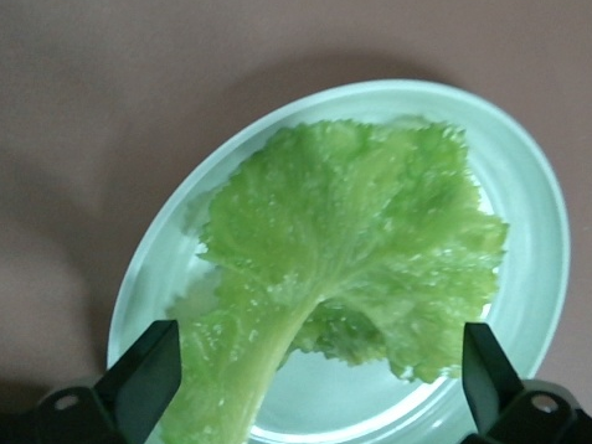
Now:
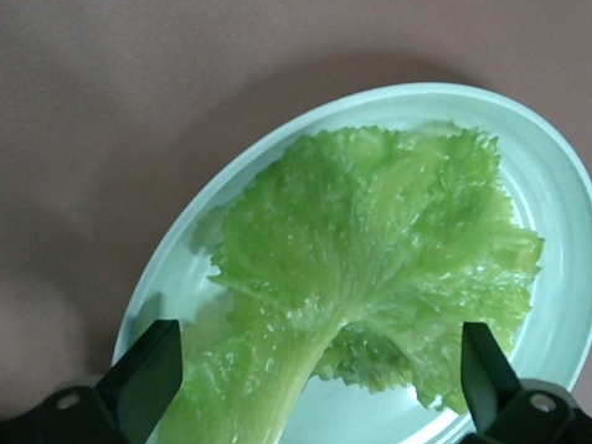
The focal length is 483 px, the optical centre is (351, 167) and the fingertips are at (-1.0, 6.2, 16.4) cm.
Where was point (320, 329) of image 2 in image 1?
[299, 303]
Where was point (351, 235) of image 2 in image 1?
[328, 218]
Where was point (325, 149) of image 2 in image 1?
[304, 140]
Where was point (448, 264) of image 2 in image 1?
[419, 247]
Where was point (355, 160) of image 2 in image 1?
[332, 150]
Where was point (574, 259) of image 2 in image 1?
[540, 245]
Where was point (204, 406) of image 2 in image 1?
[193, 372]
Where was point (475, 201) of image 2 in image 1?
[446, 189]
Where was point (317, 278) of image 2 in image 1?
[296, 257]
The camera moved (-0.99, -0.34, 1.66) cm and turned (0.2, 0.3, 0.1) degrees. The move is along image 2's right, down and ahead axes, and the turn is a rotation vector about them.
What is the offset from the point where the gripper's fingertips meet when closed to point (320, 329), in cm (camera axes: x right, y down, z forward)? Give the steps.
Same point in image 1: (299, 303)
Lens distortion: small
With the camera's turn undone = (299, 303) rotated by (-0.2, -0.3, -0.1) degrees = (297, 305)
Parallax in y = 305 - 329 = -24 px
Pixels from centre = 305 - 167 = 138 px
Depth = (focal length * move down - pixels from centre * move ahead) / parallax = (483 * (-0.34) - 138 * 1.66) / (-24) = (-164.22 - 229.08) / (-24) = -393.3 / (-24) = 16.4 cm
Right of the camera = (x - centre x) * depth / focal length = (320 - 351) * 16.4 / 483 = -1.1 cm
Down from the camera = (y - centre y) * depth / focal length = (329 - 167) * 16.4 / 483 = 5.5 cm
From the fingertips = (right, down, depth) - fingertips = (-1.1, 5.5, 16.4) - (-1.0, 6.2, 16.4) = (-0.1, -0.7, 0.0) cm
Between the fingers? yes
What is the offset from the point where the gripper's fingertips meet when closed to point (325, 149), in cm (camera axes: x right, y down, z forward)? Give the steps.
Same point in image 1: (304, 140)
Lens distortion: small
With the camera's turn undone = (304, 140) rotated by (-0.2, -0.3, -0.1) degrees = (301, 142)
Parallax in x = 301 - 325 = -24 px
Pixels from centre = 301 - 351 = -50 px
Depth = (focal length * move right - pixels from centre * move ahead) / parallax = (483 * (-0.99) - (-50) * 1.66) / (-24) = (-478.17 - (-83)) / (-24) = -395.17 / (-24) = 16.5 cm
Right of the camera = (x - centre x) * depth / focal length = (325 - 351) * 16.5 / 483 = -0.9 cm
Down from the camera = (y - centre y) * depth / focal length = (149 - 167) * 16.5 / 483 = -0.6 cm
From the fingertips = (right, down, depth) - fingertips = (-0.9, -0.6, 16.5) - (-1.0, 6.2, 16.4) = (0.1, -6.8, 0.1) cm
Between the fingers? no
